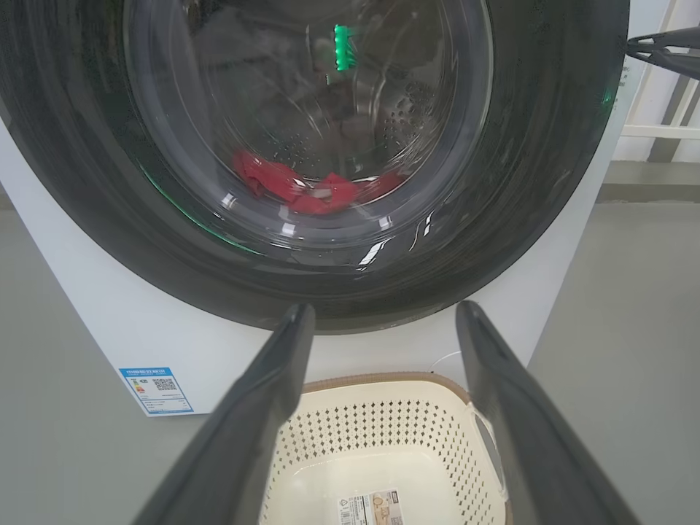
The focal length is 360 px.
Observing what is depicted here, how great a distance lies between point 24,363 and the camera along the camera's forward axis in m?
0.71

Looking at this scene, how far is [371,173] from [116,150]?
0.831ft

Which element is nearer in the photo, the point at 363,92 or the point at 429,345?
the point at 363,92

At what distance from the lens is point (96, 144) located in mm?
321

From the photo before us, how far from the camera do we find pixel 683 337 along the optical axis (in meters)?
0.67

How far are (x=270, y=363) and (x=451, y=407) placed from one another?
0.43m

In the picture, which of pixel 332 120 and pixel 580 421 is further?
pixel 580 421

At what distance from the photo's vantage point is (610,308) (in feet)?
2.49

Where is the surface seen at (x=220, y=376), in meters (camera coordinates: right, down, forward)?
(-0.182, 0.163, 0.514)

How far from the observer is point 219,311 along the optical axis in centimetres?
39.8

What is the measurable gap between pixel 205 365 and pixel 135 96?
0.34m

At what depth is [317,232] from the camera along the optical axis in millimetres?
421

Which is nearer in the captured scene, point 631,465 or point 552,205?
point 552,205

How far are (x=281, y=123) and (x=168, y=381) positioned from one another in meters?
0.39

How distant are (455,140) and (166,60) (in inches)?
10.99

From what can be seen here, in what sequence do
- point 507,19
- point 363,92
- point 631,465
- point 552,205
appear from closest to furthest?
point 507,19 < point 552,205 < point 363,92 < point 631,465

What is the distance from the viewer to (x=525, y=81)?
281 mm

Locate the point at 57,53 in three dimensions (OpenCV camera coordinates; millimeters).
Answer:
(-220, -158, 285)

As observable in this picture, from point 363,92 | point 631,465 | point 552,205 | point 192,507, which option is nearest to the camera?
point 192,507

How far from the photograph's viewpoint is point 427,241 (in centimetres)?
36.5

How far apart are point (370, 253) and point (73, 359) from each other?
26.71 inches

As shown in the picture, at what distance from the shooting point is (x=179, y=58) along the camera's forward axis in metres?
0.34

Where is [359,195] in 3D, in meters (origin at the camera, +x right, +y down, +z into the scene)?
(0.013, -0.082, 0.447)
